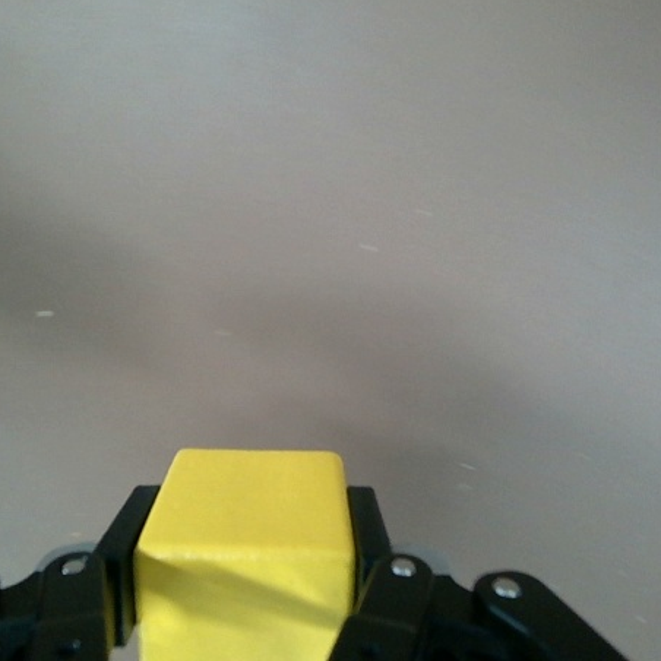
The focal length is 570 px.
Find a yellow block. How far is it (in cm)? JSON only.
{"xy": [243, 552], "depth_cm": 12.4}
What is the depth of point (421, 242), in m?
0.31
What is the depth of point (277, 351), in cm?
32.9
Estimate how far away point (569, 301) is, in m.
0.31
